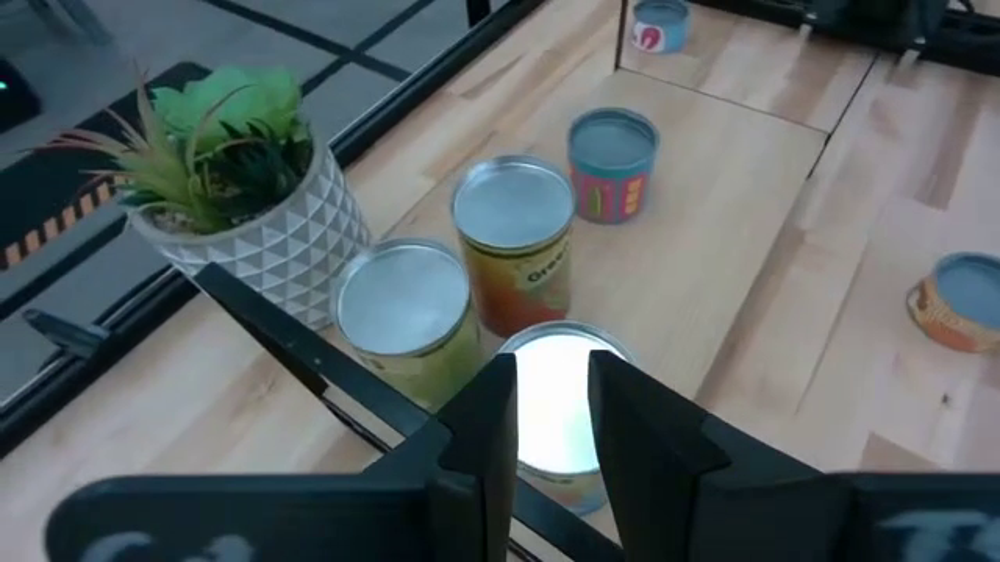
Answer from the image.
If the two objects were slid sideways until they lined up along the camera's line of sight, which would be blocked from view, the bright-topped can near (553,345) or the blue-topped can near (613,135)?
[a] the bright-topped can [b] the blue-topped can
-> b
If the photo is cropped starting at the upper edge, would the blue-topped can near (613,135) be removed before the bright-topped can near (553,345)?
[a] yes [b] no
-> a
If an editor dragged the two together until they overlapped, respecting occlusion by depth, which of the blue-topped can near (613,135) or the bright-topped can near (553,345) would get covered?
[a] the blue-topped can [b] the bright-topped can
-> a
